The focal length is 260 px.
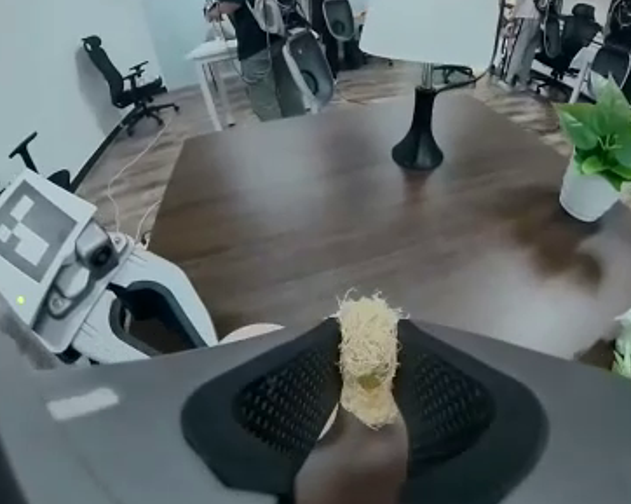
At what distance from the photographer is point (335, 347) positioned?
0.354 ft

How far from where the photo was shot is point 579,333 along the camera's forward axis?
0.207 meters

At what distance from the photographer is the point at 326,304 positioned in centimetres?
29.9

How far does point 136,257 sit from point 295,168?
319 millimetres

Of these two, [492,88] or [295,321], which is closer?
[295,321]

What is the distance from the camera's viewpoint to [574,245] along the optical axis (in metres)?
0.266

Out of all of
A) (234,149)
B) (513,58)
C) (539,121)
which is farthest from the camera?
(513,58)

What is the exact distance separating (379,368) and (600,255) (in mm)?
394

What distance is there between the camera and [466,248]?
307 mm

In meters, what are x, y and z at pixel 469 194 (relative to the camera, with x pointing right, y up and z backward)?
(0.242, 0.084, -0.361)

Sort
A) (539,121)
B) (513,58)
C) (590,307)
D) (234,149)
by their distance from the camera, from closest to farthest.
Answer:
(590,307) < (234,149) < (539,121) < (513,58)

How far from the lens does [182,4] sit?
8.275 feet

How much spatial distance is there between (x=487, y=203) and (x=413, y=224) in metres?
0.130

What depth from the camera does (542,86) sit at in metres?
2.162

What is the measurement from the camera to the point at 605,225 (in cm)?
26.4

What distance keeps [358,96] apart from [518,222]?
268.5 centimetres

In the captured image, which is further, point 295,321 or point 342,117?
point 342,117

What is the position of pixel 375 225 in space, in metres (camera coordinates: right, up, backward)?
(0.082, 0.035, -0.356)

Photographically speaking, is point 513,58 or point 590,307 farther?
point 513,58

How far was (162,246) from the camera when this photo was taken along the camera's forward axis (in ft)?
1.282

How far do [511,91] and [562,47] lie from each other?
2.956 ft

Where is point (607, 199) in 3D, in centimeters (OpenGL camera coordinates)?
(40.2, 5.0, -22.6)

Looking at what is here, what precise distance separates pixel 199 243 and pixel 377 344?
1.127 feet
